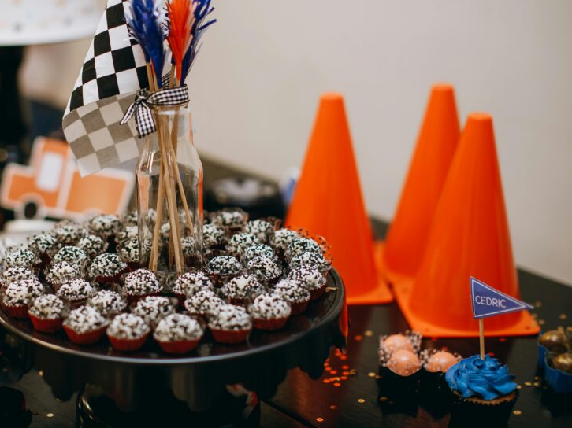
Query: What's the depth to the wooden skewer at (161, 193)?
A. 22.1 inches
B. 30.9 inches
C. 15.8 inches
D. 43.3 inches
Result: D. 43.3 inches
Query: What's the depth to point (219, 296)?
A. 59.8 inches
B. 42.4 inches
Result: B. 42.4 inches
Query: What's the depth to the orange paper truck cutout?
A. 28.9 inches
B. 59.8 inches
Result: B. 59.8 inches
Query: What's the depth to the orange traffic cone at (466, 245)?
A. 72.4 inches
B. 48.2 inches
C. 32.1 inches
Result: B. 48.2 inches
